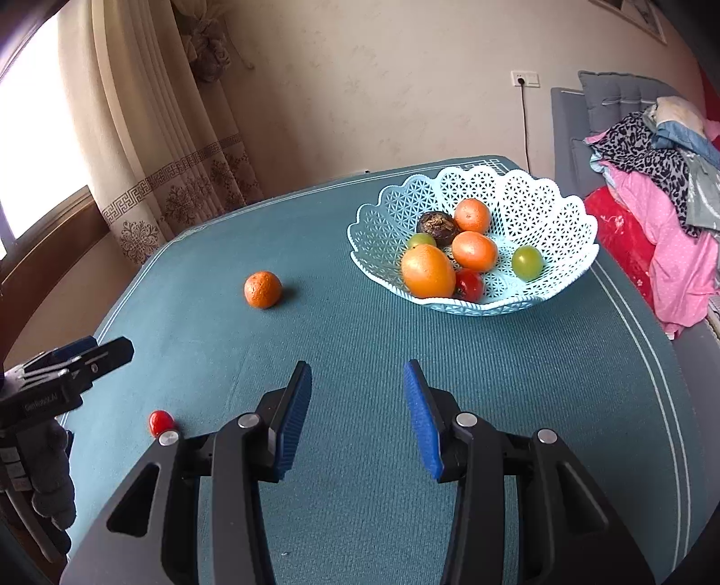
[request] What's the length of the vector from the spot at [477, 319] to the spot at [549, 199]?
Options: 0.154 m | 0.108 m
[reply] 0.154 m
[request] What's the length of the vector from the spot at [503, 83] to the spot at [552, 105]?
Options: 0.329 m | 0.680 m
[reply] 0.329 m
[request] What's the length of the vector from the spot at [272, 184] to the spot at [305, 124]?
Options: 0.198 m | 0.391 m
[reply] 0.391 m
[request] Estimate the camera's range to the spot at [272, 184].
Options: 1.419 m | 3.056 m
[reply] 1.419 m
